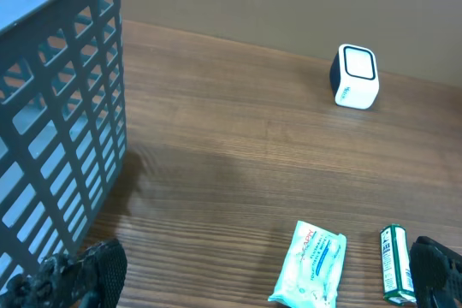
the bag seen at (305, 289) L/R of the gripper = Right
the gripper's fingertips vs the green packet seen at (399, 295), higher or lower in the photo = Higher
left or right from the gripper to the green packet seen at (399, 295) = Right
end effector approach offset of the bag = 14.0 centimeters
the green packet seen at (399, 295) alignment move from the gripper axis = Right by 15.5 centimeters, down by 22.5 centimeters
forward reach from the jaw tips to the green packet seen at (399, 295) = 15.2 centimeters
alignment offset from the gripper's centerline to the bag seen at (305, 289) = Right by 4.0 centimeters, down by 19.8 centimeters
